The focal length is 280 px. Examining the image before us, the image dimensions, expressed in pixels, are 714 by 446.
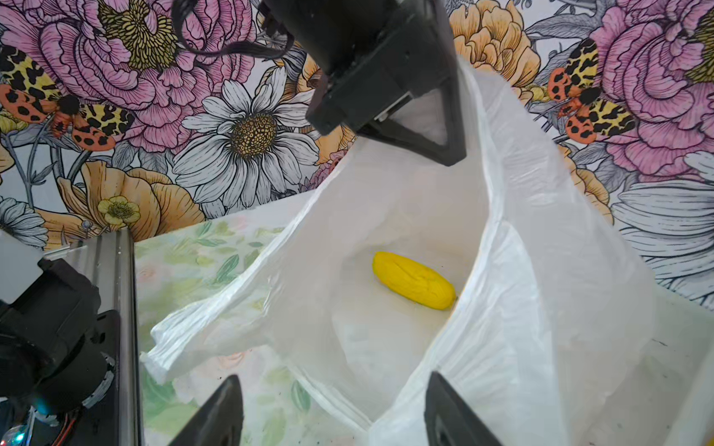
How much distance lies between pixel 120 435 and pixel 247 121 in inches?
19.45

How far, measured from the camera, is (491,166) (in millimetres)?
153

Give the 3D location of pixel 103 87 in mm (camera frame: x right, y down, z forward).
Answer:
(-395, -199, 412)

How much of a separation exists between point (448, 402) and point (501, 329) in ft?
0.28

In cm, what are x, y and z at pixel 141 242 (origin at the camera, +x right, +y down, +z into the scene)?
(-39.8, 3.3, 49.0)

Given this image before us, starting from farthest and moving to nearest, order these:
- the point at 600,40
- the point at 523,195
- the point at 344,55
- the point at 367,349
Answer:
the point at 600,40 > the point at 367,349 > the point at 523,195 > the point at 344,55

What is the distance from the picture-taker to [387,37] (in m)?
0.12

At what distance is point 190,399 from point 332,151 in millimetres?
561

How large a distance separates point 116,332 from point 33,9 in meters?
0.41

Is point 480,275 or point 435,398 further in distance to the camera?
point 480,275

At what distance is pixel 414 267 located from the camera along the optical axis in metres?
0.42

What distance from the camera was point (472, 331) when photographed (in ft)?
0.48

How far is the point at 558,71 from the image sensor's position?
1.785 ft

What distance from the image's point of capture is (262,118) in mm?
576

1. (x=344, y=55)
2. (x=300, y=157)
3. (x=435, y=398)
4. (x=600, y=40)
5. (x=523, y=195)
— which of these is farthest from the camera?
(x=300, y=157)

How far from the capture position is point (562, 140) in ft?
1.85

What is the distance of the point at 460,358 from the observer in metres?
0.15

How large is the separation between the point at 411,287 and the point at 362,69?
32.7 centimetres

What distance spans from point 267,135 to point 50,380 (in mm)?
487

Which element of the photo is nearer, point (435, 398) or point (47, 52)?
point (435, 398)

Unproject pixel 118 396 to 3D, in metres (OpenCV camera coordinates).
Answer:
(-0.262, 0.177, 0.286)

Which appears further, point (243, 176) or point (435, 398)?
point (243, 176)

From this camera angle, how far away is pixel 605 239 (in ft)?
0.71
